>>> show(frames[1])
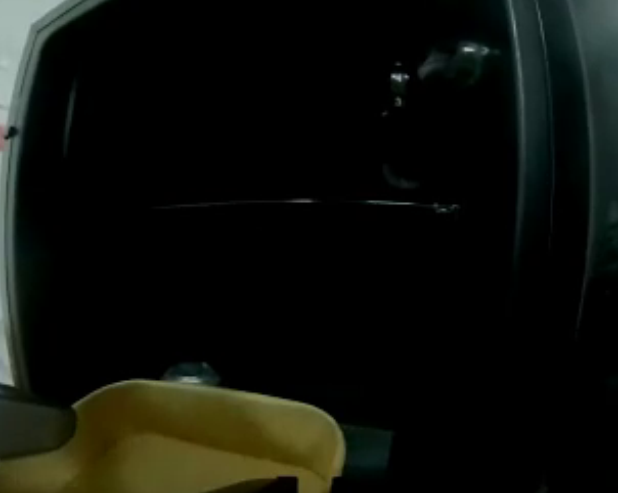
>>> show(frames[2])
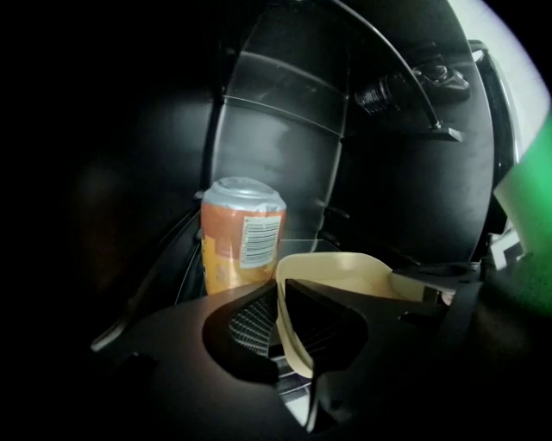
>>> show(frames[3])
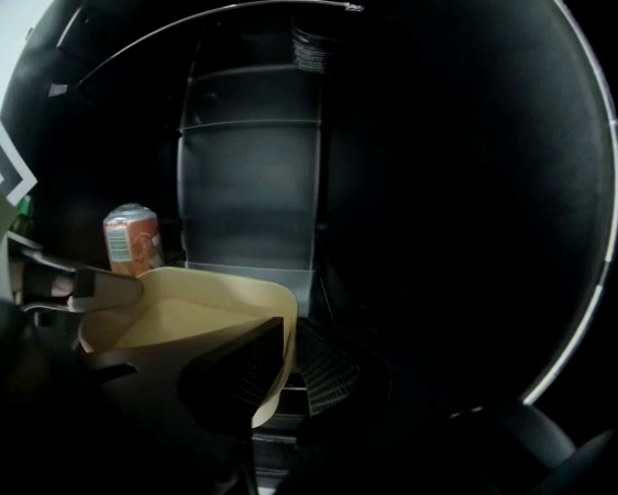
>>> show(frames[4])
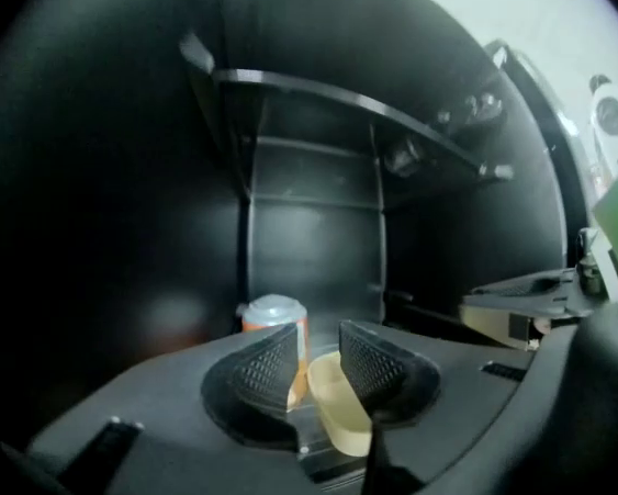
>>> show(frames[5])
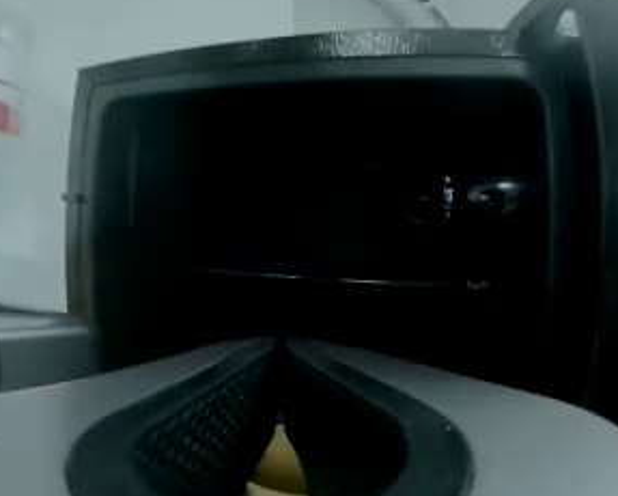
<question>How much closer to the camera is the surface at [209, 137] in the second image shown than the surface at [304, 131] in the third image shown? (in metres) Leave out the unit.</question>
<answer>0.064</answer>
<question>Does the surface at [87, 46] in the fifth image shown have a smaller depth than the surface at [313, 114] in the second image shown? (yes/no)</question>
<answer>No.</answer>
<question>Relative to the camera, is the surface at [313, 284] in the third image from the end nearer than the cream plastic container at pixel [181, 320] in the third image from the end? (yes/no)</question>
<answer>No.</answer>
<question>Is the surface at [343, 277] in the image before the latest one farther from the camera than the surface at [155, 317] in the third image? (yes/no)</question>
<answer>Yes.</answer>
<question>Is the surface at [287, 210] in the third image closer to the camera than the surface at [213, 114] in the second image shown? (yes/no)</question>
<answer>No.</answer>
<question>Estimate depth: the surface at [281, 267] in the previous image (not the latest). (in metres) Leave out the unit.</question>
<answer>0.298</answer>
